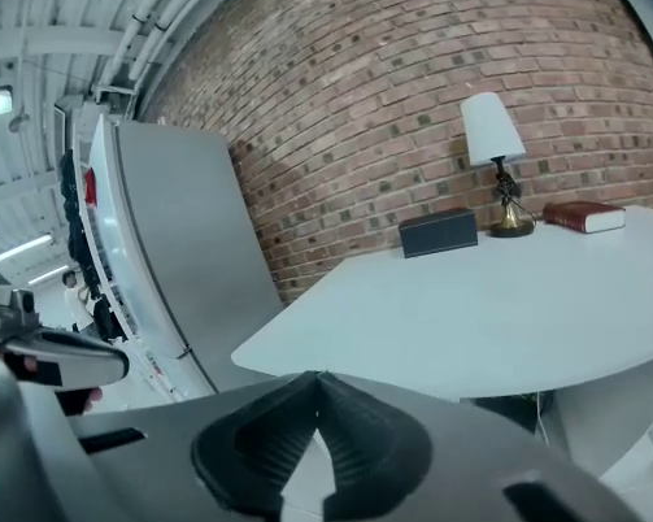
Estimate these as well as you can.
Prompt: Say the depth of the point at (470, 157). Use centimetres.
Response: Approx. 46.0 centimetres

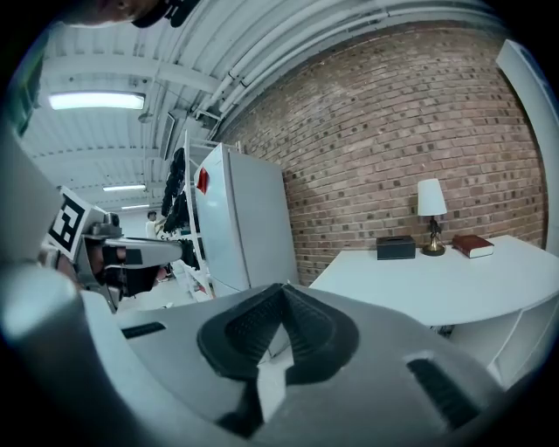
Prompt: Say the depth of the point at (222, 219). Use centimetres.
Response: Approx. 70.0 centimetres

